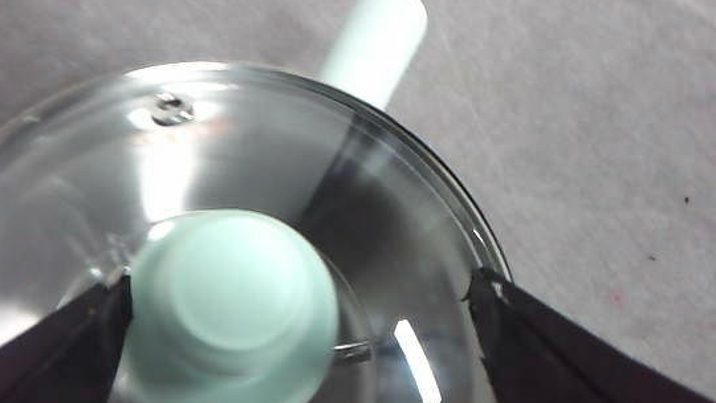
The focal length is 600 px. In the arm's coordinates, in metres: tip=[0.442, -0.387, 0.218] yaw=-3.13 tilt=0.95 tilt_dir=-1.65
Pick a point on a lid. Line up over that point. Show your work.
Lid: pixel (57, 200)
Going straight down, the gripper lands at: (306, 289)
Gap right in the picture ≈ -0.064 m
Gap up in the picture ≈ 0.034 m
Picture right, in the arm's axes = (cos(yaw), sin(yaw)) = (cos(-3.13), sin(-3.13)) = (-1.000, -0.012)
Picture up, in the arm's axes = (-sin(yaw), cos(yaw)) = (0.012, -1.000)
Move = gap right × picture right + gap up × picture up = -0.064 × (-1.000, -0.012) + 0.034 × (0.012, -1.000) = (0.064, -0.033) m
Target = tip + move = (0.442, -0.387) + (0.064, -0.033) = (0.506, -0.420) m
Distance to move = √(0.064² + (-0.033)²) = 0.072 m
Lined up to begin with (within 0.02 m)? 0.072 ≥ 0.02, so no
